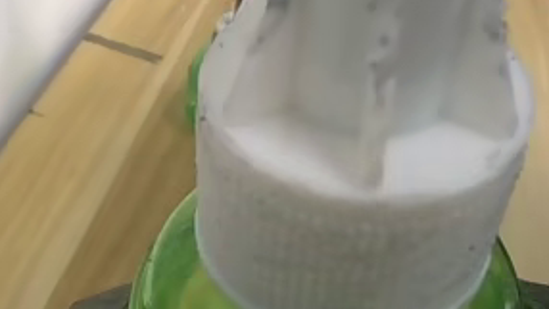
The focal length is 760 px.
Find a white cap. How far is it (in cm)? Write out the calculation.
Position in the image: (336, 169)
Edges: (202, 69), (519, 69)
Span in pixels = 519 - 202 = 317 px
Physical span ~ 2.5 cm
Depth = focal length * physical span / span in pixels = 760 * 2.5 / 317 = 6.0 cm
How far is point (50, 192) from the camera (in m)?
0.329
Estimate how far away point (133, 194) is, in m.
0.334
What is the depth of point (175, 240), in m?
0.073
